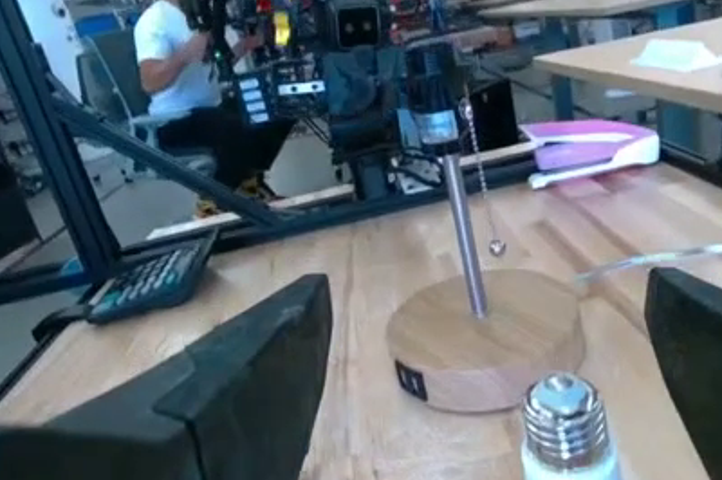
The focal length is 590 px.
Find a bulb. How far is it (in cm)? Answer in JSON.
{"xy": [573, 439], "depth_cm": 19.0}
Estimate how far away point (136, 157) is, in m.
0.76
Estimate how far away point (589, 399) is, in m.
0.20
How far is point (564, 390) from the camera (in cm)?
19.4
